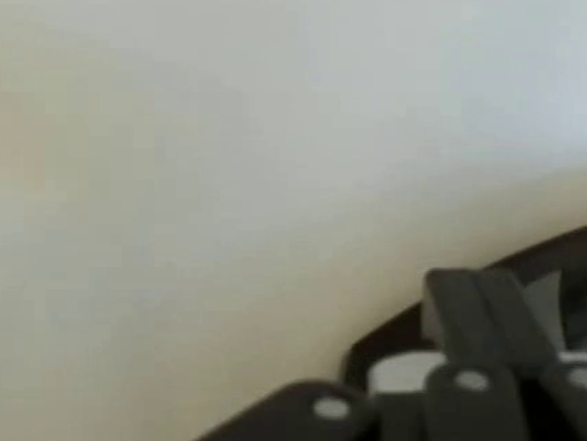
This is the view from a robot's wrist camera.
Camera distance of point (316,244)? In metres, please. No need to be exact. 0.20 metres.
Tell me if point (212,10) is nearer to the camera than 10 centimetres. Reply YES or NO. NO.
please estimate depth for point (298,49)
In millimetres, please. 182 millimetres.
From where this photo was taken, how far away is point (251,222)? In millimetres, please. 195 millimetres.
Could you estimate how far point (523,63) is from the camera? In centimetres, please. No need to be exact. 20 centimetres.
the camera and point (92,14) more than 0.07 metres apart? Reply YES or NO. YES.
